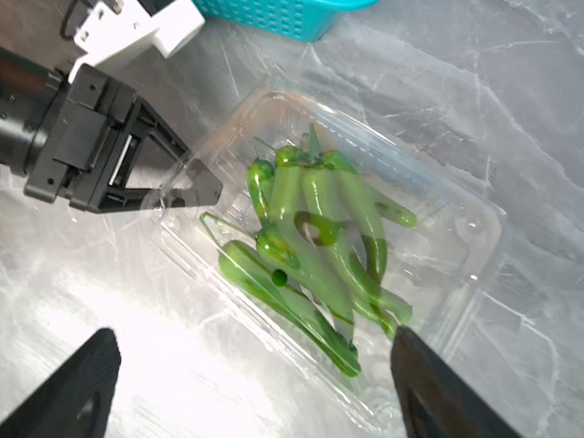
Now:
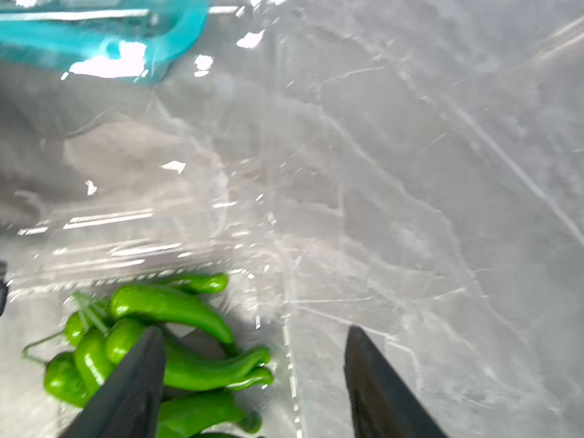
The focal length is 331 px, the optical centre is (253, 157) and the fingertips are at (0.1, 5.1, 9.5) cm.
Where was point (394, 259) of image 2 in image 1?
[543, 243]
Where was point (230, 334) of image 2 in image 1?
[379, 261]
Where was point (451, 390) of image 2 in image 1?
out of view
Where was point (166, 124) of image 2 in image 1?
[318, 72]
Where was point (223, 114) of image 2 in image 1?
[372, 69]
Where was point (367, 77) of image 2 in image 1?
[536, 50]
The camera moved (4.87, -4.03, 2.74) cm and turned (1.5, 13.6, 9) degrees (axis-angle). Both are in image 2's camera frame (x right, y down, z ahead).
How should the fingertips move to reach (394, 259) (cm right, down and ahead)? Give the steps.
Same point in image 1: (543, 243)
Lens distortion: small
Without the rotation = (543, 243) rotated by (-1.5, -13.6, -9) degrees = (436, 204)
Shift in y = 204 − 259 = -55 px
Pixels from centre = 204 − 157 = 47 px
Depth = (focal length × move down − pixels from centre × move ahead) ÷ shift = (331 × (-4.03) − 47 × 2.74) ÷ (-55) = (-1333.93 − 128.78) ÷ (-55) = -1462.71 ÷ (-55) = 26.6 cm
Right of the camera ≈ 11.4 cm
Down from the camera ≈ 7.6 cm
Offset = (right, down, depth) − fingertips = (11.4, 7.6, 26.6) − (0.1, 5.1, 9.5) = (11.3, 2.5, 17.1) cm
Between the fingers? no
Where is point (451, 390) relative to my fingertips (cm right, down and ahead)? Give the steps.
Same point in image 1: out of view, so can't triangulate
Estimated depth ≈ 25.5 cm
Right of the camera ≈ 15.3 cm
Down from the camera ≈ 16.8 cm
Offset = (right, down, depth) − fingertips = (15.3, 16.8, 25.5) − (0.1, 5.1, 9.5) = (15.2, 11.7, 16.0) cm
Between the fingers? no
